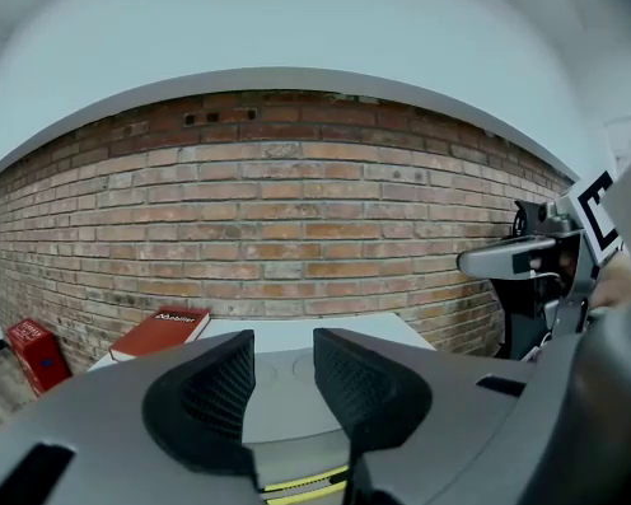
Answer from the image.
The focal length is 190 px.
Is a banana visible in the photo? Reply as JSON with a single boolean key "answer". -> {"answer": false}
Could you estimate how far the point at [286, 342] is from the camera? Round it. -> 46 cm
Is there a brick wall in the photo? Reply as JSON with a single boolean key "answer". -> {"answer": true}
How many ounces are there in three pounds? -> There are 48 ounces in three pounds.
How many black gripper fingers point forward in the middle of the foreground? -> There are two black gripper fingers.
